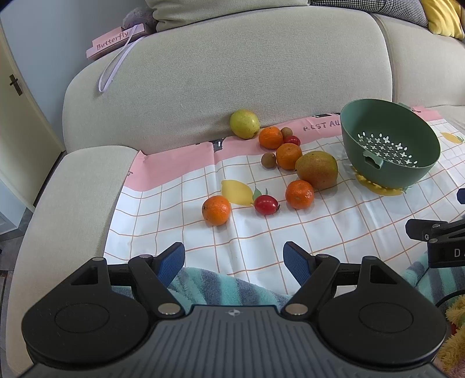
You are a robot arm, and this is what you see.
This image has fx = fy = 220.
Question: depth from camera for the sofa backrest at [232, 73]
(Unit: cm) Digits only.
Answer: 44

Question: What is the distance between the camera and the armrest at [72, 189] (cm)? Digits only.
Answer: 38

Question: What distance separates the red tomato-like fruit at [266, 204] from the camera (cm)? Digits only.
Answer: 31

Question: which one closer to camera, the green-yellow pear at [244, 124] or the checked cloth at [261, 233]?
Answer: checked cloth

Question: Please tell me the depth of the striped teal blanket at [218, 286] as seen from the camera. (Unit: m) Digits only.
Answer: 0.17

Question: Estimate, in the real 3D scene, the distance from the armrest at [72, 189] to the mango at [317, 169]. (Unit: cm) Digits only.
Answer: 49

